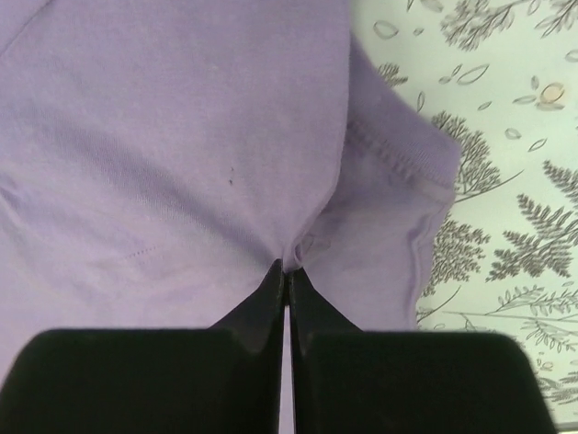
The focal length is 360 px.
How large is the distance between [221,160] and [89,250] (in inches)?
4.13

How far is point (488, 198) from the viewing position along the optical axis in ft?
0.551

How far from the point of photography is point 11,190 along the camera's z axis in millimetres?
196

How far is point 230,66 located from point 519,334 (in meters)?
0.220

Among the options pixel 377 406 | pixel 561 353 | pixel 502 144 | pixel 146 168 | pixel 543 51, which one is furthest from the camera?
pixel 561 353

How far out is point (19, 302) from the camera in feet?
0.833

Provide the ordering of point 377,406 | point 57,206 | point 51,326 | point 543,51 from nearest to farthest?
point 377,406, point 543,51, point 57,206, point 51,326

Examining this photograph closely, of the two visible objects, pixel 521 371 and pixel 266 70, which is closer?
pixel 521 371

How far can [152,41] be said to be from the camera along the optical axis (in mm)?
143

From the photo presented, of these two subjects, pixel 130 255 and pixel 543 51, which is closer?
pixel 543 51

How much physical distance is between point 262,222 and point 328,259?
0.140ft

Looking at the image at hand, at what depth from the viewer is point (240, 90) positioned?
0.149 meters

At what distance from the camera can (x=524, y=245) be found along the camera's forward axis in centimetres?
18.0

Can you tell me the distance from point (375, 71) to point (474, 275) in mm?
123

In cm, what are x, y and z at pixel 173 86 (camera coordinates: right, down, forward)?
(-4.9, -5.5, 15.3)

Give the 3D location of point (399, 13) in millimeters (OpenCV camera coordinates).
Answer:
(40, -75, 131)

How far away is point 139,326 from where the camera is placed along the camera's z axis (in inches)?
9.92

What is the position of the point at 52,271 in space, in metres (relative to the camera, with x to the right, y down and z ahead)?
(-0.150, 0.035, 0.228)

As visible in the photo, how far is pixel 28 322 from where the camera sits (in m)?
0.267

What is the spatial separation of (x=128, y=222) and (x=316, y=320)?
146mm

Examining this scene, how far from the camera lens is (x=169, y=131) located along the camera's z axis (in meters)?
0.164

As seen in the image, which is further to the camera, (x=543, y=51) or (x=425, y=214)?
(x=425, y=214)

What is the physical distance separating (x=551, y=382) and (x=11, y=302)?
0.376m
